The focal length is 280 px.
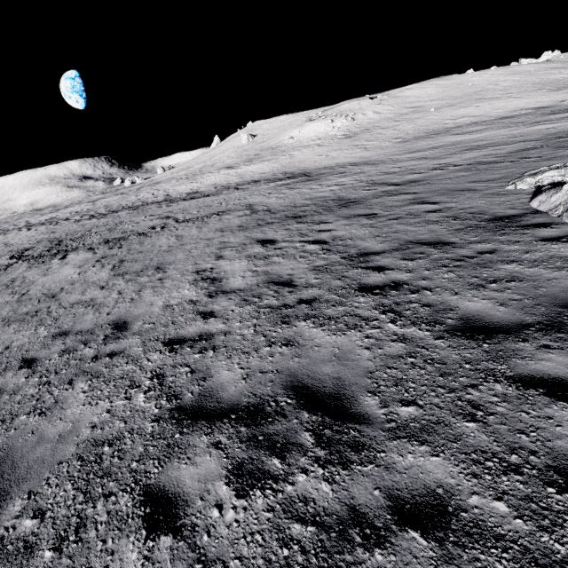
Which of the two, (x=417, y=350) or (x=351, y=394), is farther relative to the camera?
(x=417, y=350)

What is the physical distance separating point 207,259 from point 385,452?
8952 mm

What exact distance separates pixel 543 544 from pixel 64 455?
4937mm

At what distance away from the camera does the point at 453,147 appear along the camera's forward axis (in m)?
22.7

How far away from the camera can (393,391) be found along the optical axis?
11.1ft

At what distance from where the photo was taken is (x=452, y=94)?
4797 cm

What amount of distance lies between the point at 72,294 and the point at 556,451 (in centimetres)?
1260

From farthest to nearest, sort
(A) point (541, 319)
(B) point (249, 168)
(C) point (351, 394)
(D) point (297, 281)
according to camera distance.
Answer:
(B) point (249, 168)
(D) point (297, 281)
(A) point (541, 319)
(C) point (351, 394)

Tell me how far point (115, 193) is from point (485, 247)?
8115cm

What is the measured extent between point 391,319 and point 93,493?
4.55m

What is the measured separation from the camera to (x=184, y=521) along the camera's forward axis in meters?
2.58

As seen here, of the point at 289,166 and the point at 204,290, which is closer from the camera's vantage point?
the point at 204,290

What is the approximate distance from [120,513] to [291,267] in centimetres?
621

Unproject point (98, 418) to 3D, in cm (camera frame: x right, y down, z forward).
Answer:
(-275, 199, 421)

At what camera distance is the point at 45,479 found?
11.1 feet

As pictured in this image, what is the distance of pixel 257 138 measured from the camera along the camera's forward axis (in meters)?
68.3

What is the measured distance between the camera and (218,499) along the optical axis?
8.83ft

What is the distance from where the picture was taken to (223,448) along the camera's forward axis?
3205 millimetres

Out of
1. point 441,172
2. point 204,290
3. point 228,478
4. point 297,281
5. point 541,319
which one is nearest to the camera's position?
point 228,478

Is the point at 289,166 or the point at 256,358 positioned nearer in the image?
the point at 256,358

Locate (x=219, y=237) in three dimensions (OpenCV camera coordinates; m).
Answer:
(-2.95, -2.14, 13.03)

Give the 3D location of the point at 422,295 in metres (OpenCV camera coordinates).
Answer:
(2.54, 0.22, 5.20)

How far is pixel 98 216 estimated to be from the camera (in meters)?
33.9
